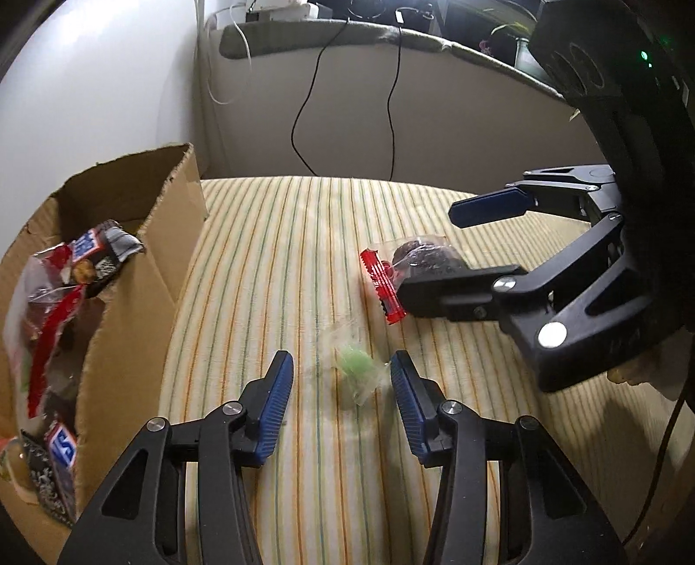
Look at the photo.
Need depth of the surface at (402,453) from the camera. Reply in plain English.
I'd say 0.104 meters.

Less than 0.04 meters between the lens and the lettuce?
I don't see any lettuce in this image.

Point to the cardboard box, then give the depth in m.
(130,313), 0.082 meters

